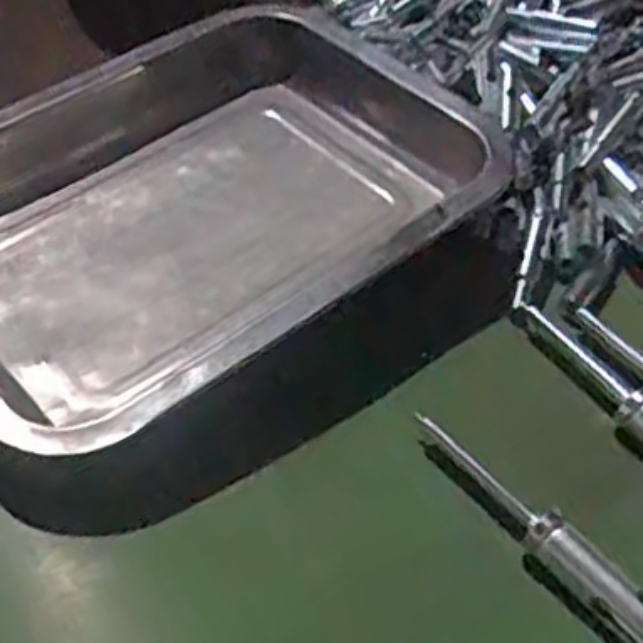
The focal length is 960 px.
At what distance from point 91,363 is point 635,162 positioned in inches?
10.51

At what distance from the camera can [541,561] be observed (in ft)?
1.10

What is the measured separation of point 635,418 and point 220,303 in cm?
17.5

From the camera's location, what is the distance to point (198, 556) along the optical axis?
0.56m

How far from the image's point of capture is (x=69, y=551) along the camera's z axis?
532 millimetres

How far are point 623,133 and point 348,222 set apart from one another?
0.454ft

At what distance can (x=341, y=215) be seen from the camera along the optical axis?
0.45 m

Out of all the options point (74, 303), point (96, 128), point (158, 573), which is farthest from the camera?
point (158, 573)

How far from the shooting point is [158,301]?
1.358 ft

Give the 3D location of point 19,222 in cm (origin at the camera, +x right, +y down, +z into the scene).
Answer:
(-14.0, -4.6, 43.8)

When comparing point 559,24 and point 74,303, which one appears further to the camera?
point 559,24

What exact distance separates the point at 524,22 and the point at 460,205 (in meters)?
0.15

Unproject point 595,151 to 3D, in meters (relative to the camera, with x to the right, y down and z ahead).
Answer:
(0.128, -0.080, 0.455)

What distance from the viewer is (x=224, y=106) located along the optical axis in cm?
49.1

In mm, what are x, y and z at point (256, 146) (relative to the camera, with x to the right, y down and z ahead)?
(-33, -88, 479)

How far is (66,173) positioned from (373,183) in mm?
147

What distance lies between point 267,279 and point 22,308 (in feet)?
0.35

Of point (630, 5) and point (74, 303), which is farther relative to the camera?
point (630, 5)

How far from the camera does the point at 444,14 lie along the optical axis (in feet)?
1.69

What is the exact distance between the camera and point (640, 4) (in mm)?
476

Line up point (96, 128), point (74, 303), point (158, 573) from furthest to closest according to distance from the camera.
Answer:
point (158, 573) > point (96, 128) > point (74, 303)

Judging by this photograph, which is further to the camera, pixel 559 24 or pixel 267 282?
pixel 559 24

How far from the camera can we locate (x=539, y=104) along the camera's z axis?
1.496ft
